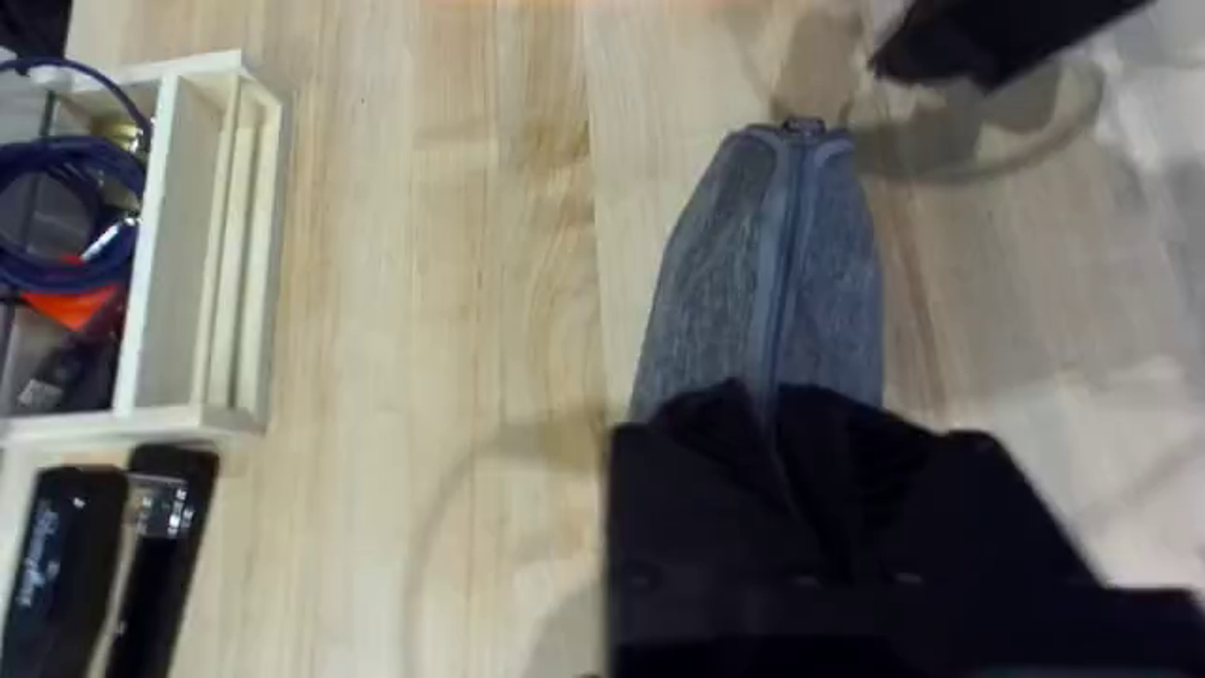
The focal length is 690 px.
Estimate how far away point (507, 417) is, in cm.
30.4
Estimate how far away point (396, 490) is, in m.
0.305
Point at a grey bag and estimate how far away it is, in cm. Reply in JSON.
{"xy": [767, 302], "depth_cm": 19.7}
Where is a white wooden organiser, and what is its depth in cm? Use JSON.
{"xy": [191, 387], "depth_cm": 31.8}
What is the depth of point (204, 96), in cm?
34.5
